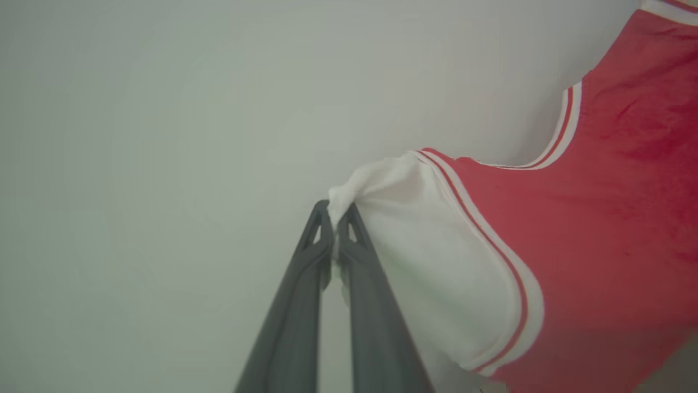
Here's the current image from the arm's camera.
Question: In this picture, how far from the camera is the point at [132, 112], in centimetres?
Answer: approximately 20.9 centimetres

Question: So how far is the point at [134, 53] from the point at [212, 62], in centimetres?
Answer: approximately 5.9 centimetres

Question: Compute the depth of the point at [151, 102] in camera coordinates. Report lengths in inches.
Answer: approximately 8.3 inches

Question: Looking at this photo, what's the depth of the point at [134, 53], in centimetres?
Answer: approximately 20.3 centimetres

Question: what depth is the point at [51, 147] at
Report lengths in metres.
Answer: approximately 0.202 metres

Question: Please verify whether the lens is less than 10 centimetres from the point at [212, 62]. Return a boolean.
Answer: false

